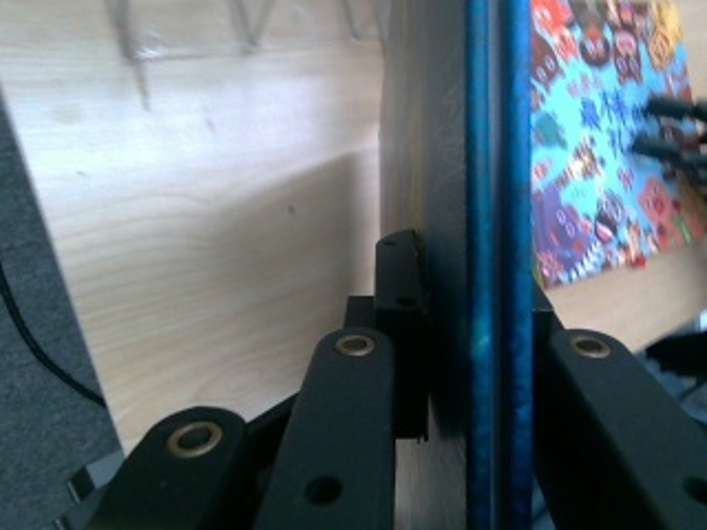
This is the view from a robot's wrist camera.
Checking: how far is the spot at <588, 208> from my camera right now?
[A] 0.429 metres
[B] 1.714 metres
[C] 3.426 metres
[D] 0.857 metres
A
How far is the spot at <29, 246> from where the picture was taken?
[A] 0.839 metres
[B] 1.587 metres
A
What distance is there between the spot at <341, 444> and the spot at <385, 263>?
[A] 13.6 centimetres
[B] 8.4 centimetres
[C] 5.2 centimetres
C
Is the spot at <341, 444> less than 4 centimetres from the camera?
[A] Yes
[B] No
B
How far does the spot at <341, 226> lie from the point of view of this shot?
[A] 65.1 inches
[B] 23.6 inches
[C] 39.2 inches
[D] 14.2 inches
D
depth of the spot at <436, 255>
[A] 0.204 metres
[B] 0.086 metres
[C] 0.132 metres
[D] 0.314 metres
B
